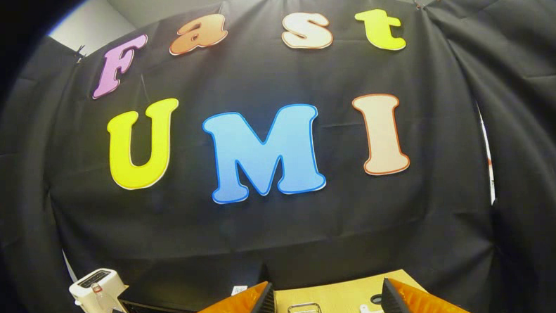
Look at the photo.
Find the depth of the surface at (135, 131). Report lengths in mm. 680 mm.
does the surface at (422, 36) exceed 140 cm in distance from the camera No.
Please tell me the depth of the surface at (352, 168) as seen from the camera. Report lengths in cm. 65.3 cm.
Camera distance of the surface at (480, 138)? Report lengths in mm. 582 mm.
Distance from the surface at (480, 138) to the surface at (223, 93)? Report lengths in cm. 92.6 cm.
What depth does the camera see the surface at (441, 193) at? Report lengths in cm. 61.2 cm.
